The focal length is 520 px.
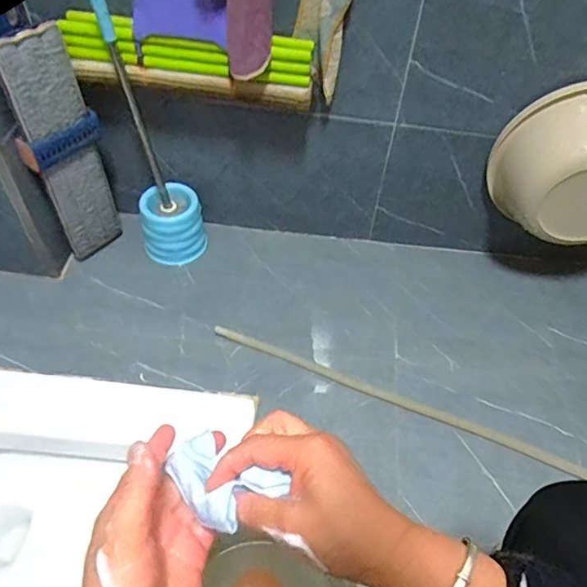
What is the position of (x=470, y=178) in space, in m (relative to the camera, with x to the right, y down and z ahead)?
(0.330, -0.213, 0.950)

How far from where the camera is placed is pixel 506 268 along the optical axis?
3.511 feet

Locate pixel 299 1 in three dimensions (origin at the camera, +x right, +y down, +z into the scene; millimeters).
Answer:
(10, -424, 761)

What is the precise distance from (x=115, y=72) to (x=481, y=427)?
0.810 m

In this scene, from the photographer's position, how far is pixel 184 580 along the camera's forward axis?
30.6 centimetres

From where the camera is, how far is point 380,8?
2.432 feet

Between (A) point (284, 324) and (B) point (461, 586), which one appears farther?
(A) point (284, 324)

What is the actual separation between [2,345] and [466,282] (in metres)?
0.869

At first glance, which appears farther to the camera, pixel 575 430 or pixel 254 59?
pixel 575 430

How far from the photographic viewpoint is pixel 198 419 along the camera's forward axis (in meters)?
0.855

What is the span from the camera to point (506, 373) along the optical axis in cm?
91.1

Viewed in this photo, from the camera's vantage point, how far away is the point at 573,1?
697 millimetres

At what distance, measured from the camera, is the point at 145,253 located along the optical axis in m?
1.059

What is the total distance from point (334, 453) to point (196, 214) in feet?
2.473

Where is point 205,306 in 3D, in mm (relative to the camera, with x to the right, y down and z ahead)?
(-162, 25, 968)

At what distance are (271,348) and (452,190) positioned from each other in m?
0.456

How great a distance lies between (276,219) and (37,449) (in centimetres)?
60.2

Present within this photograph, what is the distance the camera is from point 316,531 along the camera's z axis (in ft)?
0.944

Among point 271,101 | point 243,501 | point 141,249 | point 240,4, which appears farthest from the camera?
point 141,249

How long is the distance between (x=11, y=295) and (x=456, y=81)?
853 mm

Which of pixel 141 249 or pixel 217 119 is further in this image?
pixel 141 249

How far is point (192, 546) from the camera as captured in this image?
0.327 metres

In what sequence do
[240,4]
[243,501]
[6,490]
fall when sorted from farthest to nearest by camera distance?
1. [6,490]
2. [240,4]
3. [243,501]
